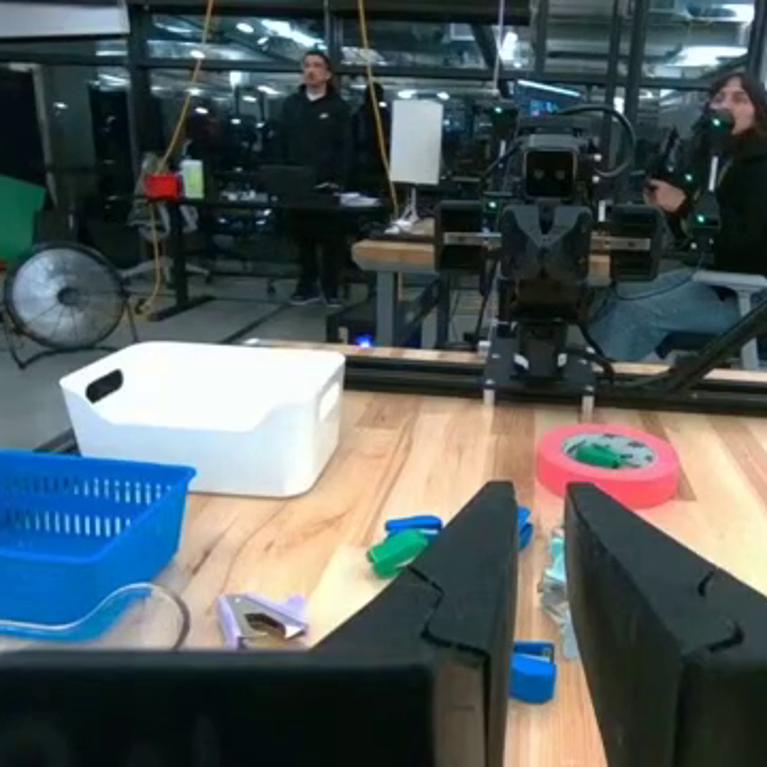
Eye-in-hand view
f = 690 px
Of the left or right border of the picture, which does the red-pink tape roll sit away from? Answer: left
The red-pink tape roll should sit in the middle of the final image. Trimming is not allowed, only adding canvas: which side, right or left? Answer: right
